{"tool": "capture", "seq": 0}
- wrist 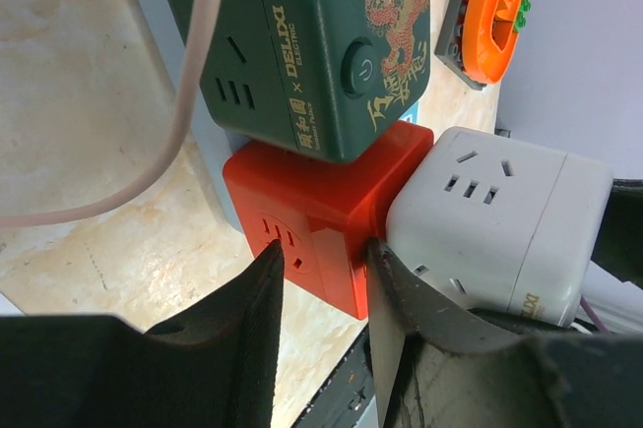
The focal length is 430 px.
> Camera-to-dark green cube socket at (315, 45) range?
9.8 cm
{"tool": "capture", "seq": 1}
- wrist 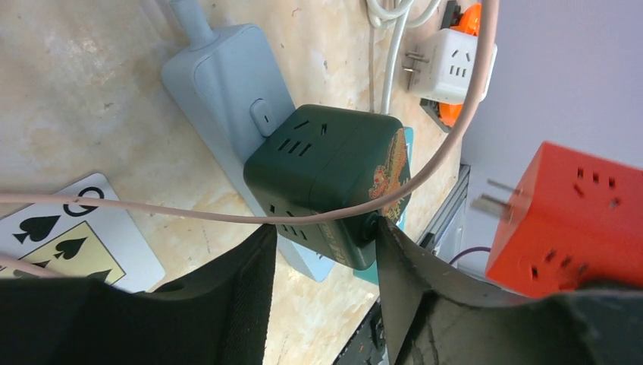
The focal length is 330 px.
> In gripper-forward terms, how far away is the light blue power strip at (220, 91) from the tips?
3.4 cm
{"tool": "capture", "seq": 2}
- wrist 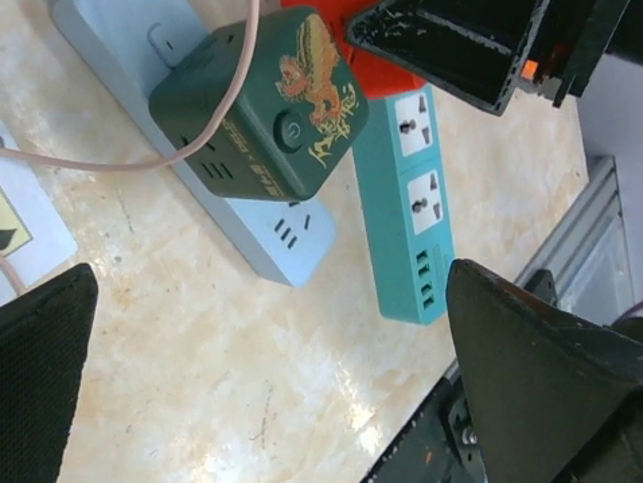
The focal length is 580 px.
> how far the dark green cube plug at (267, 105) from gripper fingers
7.1 cm
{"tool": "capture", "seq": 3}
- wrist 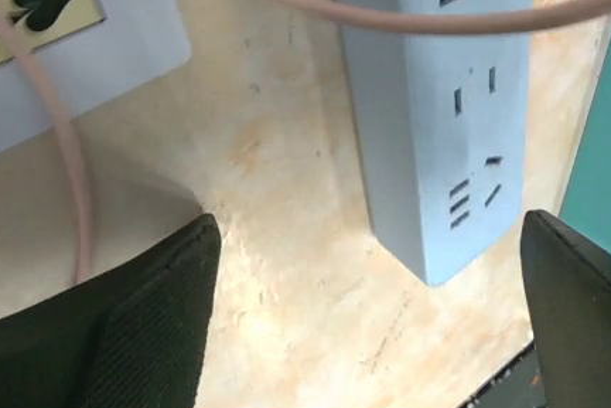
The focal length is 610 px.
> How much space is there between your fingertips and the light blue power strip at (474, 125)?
3.8 cm
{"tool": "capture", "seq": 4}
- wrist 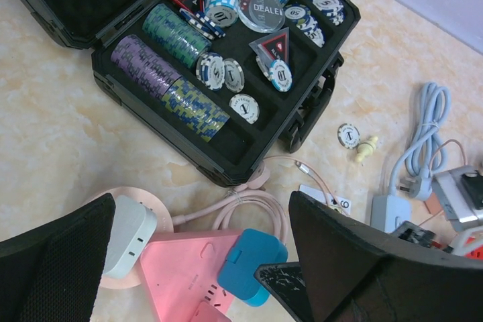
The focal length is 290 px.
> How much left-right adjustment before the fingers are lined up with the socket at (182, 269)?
2.0 cm to the left
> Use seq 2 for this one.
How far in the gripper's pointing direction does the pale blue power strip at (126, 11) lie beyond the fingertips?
12.0 cm
